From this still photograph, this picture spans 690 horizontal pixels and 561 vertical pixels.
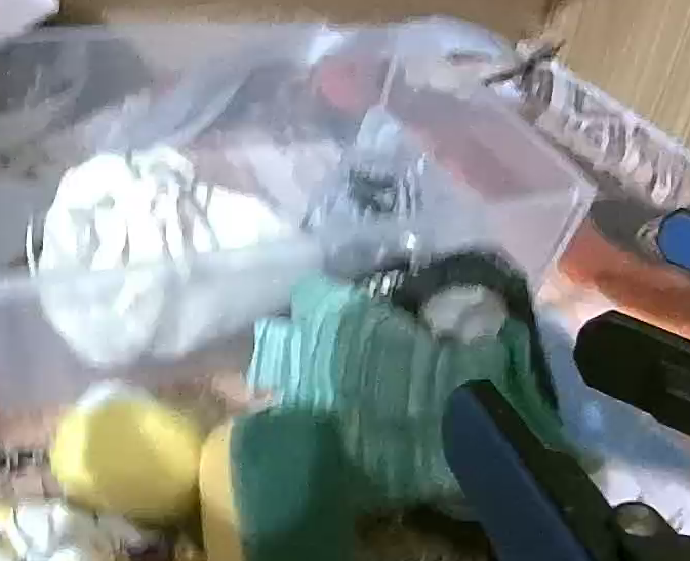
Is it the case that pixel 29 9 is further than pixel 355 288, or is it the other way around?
pixel 29 9

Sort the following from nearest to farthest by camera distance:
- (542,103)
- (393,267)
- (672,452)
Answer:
(393,267) → (672,452) → (542,103)

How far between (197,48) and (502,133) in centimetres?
15.9

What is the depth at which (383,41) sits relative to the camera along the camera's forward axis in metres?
0.350

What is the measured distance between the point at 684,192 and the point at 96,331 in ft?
1.437

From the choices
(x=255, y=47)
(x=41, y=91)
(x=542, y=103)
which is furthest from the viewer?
(x=542, y=103)

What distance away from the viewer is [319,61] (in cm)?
33.9

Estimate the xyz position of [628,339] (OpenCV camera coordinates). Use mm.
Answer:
(66, 15, 135)

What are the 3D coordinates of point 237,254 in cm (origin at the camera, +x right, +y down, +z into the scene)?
(-3.1, -0.7, 18.0)

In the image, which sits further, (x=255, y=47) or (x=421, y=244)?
(x=255, y=47)

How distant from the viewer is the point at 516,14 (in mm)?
515

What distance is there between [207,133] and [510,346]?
0.227 meters

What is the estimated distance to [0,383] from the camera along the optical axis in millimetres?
182

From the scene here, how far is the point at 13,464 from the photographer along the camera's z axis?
18.1 centimetres

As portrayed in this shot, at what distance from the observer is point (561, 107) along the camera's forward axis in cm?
52.9

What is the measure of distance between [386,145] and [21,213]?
217mm

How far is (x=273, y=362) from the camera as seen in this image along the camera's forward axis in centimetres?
19.1

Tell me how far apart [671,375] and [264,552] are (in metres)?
0.101

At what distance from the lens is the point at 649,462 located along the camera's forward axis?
0.248 metres

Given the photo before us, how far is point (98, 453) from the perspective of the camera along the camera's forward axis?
0.521 ft

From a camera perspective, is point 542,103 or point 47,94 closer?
point 47,94

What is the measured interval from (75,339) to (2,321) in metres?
0.026

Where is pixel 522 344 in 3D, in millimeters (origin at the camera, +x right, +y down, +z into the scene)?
(59, 21, 200)
